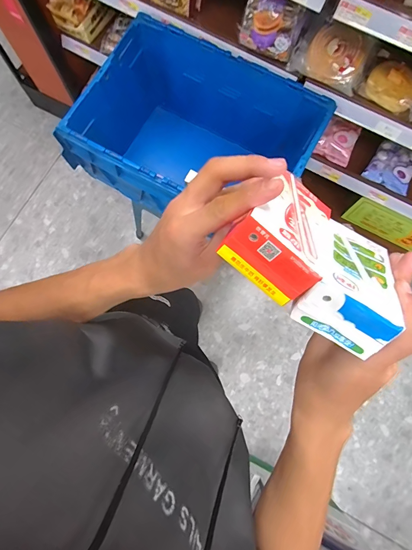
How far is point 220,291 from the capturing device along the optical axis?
1.544 m

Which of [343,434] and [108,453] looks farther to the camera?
[343,434]

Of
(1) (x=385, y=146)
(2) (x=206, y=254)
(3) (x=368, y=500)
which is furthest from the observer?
(3) (x=368, y=500)

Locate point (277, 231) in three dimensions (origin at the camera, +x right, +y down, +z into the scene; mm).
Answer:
(46, -28, 213)

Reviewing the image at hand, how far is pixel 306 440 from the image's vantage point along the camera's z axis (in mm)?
302

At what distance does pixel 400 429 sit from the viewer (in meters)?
1.442

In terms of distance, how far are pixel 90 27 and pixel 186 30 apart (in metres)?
0.558

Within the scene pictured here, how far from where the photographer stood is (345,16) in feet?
2.175

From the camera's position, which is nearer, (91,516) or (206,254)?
(91,516)

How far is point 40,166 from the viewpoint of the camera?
1.699 meters

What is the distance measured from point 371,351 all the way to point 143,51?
41.15 inches

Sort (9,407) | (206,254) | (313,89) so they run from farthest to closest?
(313,89) → (206,254) → (9,407)

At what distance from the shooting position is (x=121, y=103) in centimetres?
102.4

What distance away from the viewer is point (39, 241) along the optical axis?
1623 mm

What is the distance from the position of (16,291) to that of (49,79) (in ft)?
5.663

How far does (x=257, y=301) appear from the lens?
1.510 meters

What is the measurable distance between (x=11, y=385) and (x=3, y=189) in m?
1.793

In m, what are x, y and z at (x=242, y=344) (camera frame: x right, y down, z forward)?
(0.165, 0.319, 1.505)

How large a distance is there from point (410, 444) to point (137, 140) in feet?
5.474

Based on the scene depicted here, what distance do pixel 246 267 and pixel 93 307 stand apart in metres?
0.191

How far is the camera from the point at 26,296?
35.2cm

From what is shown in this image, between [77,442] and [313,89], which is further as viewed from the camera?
[313,89]

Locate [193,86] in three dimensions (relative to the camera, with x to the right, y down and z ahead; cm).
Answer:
(-3.8, -58.4, 102.3)
